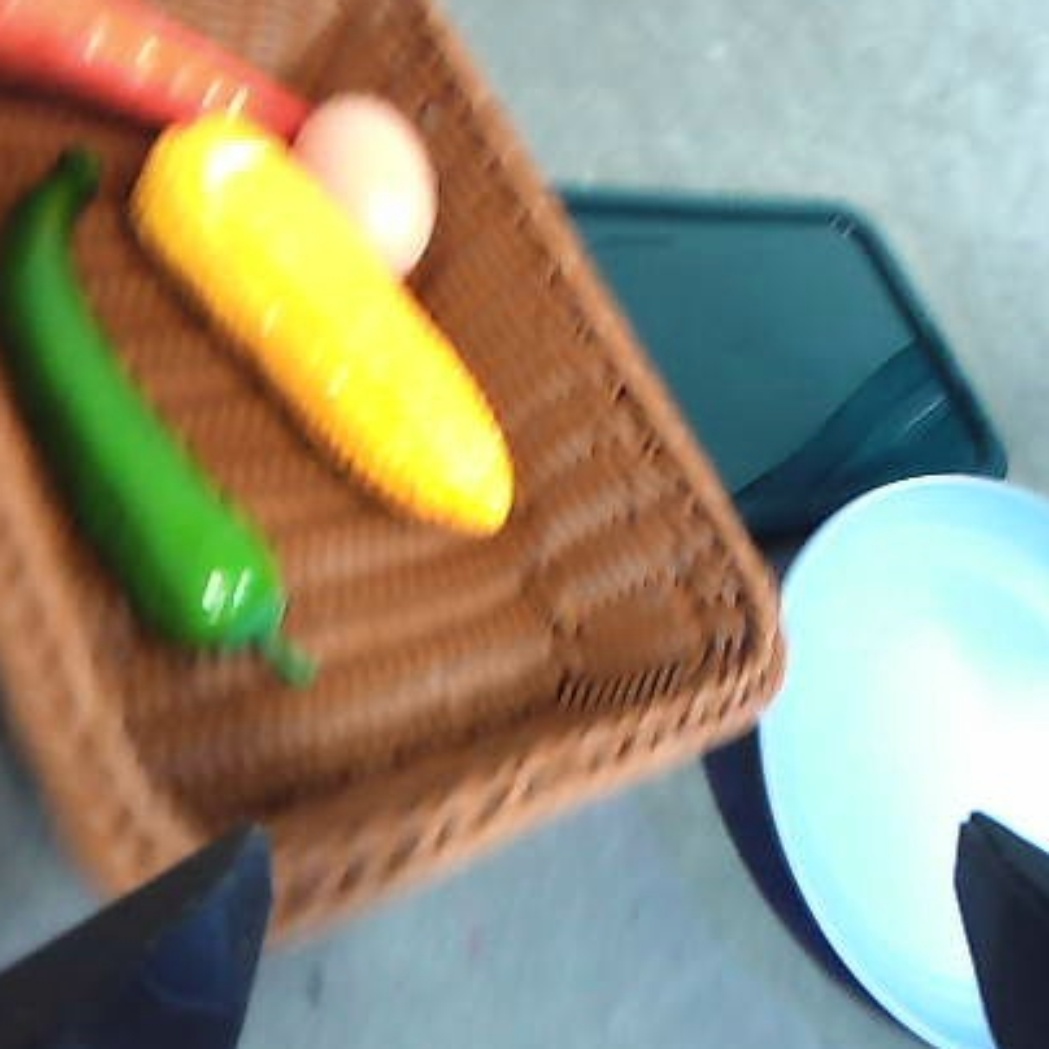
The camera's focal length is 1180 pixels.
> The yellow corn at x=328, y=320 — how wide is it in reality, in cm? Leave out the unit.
5
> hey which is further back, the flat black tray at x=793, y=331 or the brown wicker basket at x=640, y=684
flat black tray
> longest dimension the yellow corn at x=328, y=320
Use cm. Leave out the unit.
14
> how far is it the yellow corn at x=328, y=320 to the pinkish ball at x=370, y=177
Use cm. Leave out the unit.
7
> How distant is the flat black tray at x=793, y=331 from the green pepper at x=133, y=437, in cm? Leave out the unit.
31
